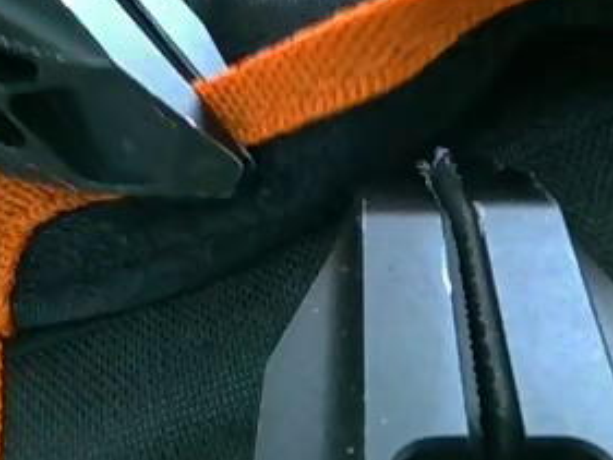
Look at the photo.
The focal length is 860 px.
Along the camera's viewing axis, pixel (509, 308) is 66 millimetres out.
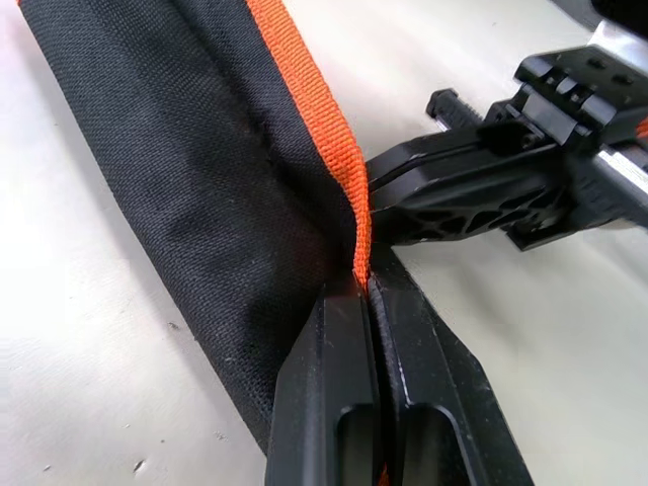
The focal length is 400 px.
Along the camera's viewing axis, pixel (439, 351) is 63 millimetres out.
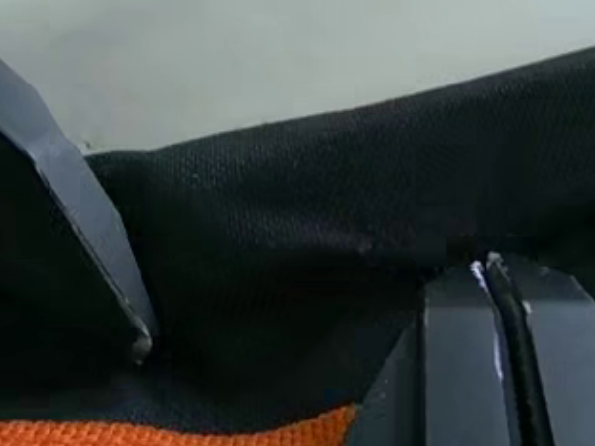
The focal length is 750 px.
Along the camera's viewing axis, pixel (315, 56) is 137 millimetres out.
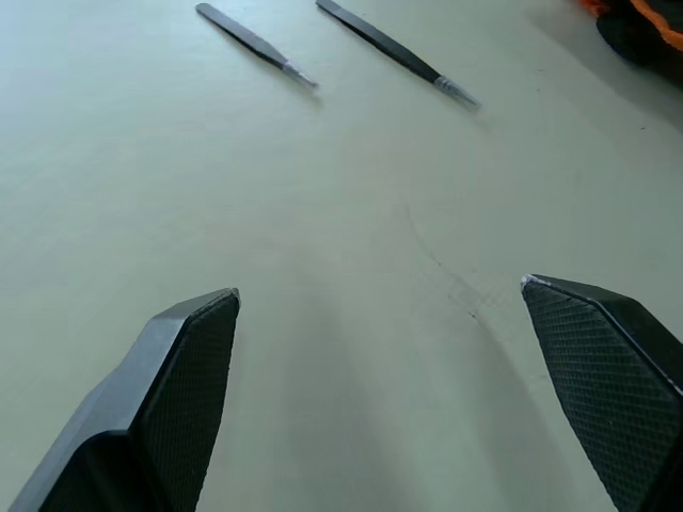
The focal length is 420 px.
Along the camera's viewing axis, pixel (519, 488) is 97 millimetres out.
